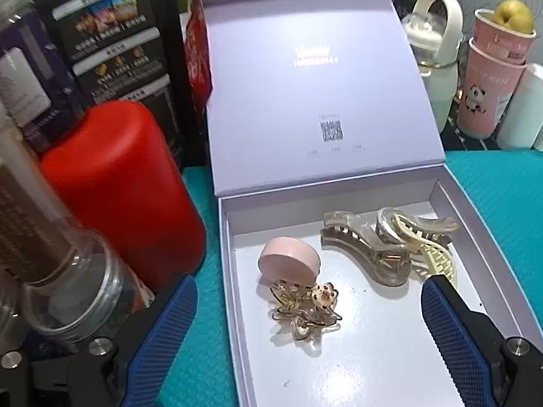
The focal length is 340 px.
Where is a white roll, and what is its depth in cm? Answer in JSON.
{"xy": [533, 98], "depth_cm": 37.4}
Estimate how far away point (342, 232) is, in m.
0.328
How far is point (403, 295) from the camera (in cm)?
28.6
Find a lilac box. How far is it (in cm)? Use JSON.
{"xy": [321, 118], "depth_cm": 31.6}
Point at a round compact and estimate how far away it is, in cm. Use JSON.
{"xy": [287, 258], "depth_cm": 25.9}
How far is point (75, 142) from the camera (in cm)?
20.2
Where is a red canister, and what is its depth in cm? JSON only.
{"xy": [111, 171], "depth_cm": 19.6}
